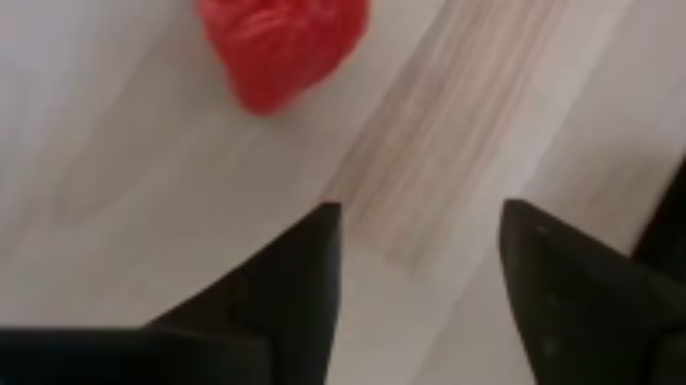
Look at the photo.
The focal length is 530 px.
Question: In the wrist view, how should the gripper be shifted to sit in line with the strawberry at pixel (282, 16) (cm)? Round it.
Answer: left 2 cm / up 4 cm

